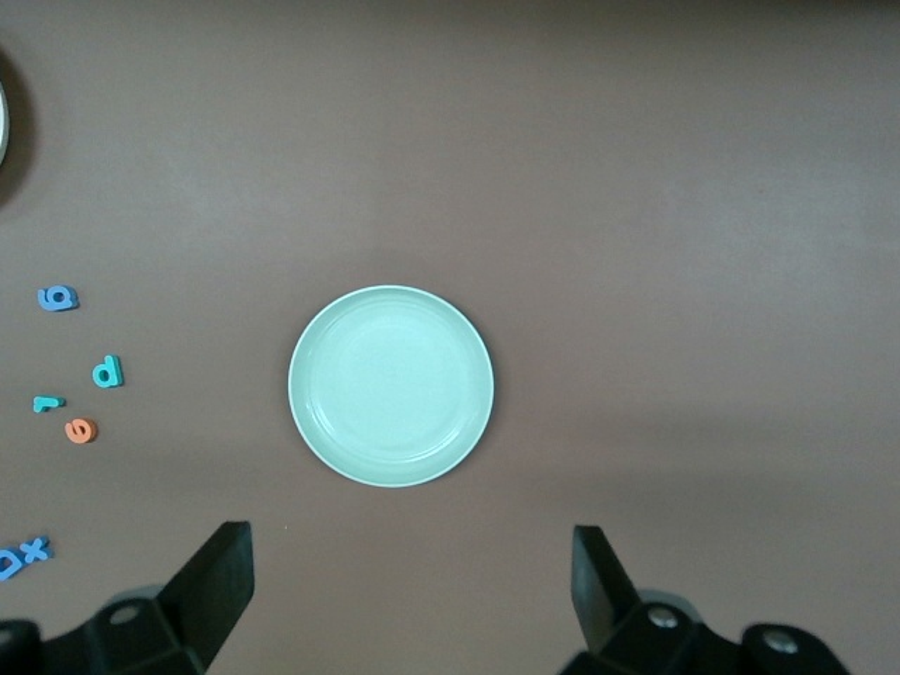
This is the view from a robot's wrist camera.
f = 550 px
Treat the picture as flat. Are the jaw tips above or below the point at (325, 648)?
above
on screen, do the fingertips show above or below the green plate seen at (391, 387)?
below
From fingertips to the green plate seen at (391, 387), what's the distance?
roughly 389 mm
